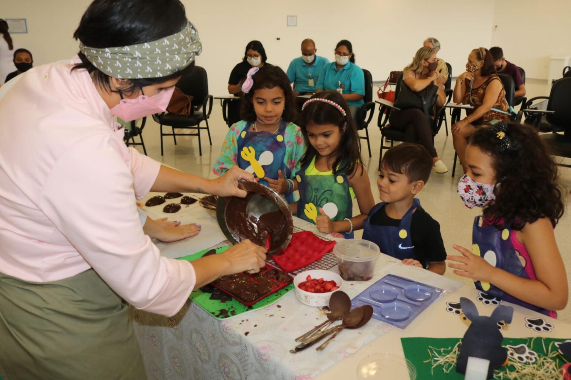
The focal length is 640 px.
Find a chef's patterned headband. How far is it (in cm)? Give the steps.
Pixel: (148, 56)
Endpoints: (93, 64), (201, 47)
Span in the image = sqrt((201 - 93)^2 + (64 - 47)^2) = 109 px
True span: about 22.4 cm
Depth = focal length * true span / span in the image = 640 * 22.4 / 109 = 131.5 cm
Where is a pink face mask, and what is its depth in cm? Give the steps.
Pixel: (142, 105)
Endpoints: (112, 114), (172, 95)
Span in the image = sqrt((172 - 112)^2 + (114 - 95)^2) = 63 px
True span: about 14.0 cm
Depth = focal length * true span / span in the image = 640 * 14.0 / 63 = 142.2 cm
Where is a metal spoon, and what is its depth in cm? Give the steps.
Pixel: (346, 323)
Endpoints: (290, 352), (362, 311)
Span in the image = sqrt((362 - 290)^2 + (352 - 311)^2) = 83 px
True span: about 18.8 cm
Depth = focal length * true span / span in the image = 640 * 18.8 / 83 = 145.0 cm
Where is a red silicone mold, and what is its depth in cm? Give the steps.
Pixel: (254, 284)
Endpoints: (214, 286), (292, 278)
Span in the image = sqrt((292 - 214)^2 + (286 - 278)^2) = 78 px
True span: about 19.9 cm
Depth = focal length * true span / span in the image = 640 * 19.9 / 78 = 163.3 cm
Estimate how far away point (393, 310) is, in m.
1.50
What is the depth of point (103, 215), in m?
1.23
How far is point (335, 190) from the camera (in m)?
2.19
